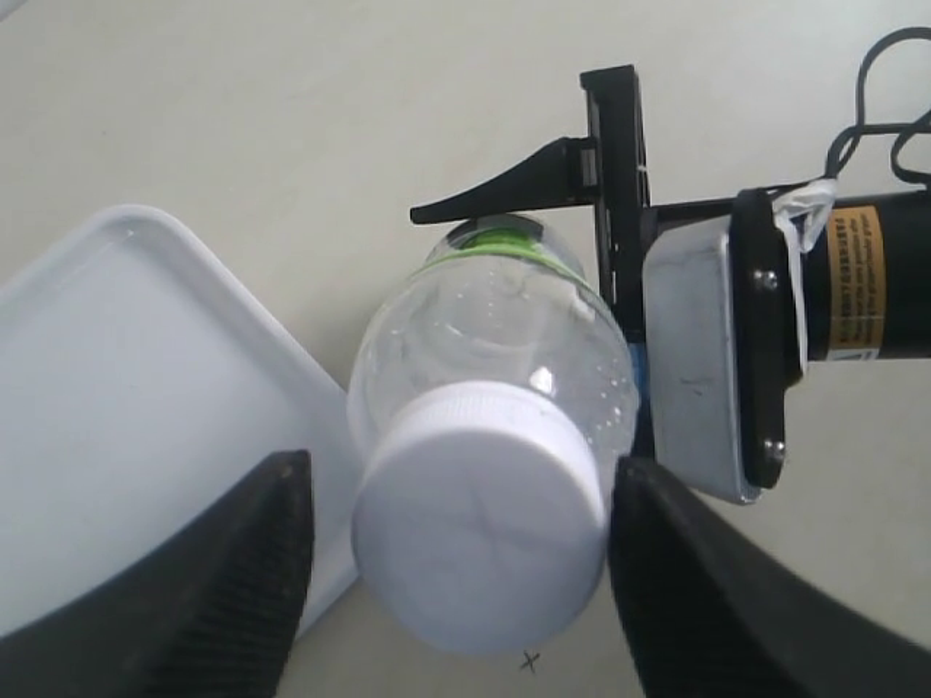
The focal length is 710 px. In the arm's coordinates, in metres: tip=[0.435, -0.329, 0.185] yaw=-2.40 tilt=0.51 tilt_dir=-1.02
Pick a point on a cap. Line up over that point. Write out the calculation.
Cap: at (482, 531)
Where the gripper would land: (473, 507)
Error right in the picture ≈ -0.001 m
Error up in the picture ≈ -0.001 m
Picture right, in the arm's axes = (cos(yaw), sin(yaw)) = (cos(-2.40), sin(-2.40)) = (-0.737, -0.675)
Picture up, in the arm's axes = (-sin(yaw), cos(yaw)) = (0.675, -0.737)
Move = error right * picture right + error up * picture up = -0.001 * (-0.737, -0.675) + (-0.001) * (0.675, -0.737) = (0.000, 0.001) m
Goal = tip + move = (0.435, -0.329) + (0.000, 0.001) = (0.435, -0.328) m
Length of the move = sqrt(0.000^2 + 0.001^2) = 0.001 m
Lined up before the move (within 0.02 m)? 0.001 < 0.02, so yes
